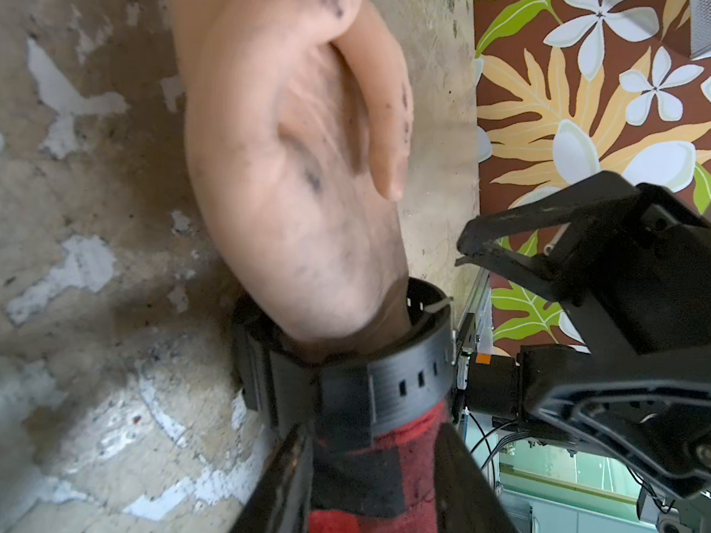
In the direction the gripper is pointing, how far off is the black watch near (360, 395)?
The black watch near (360, 395) is 9 mm ahead.
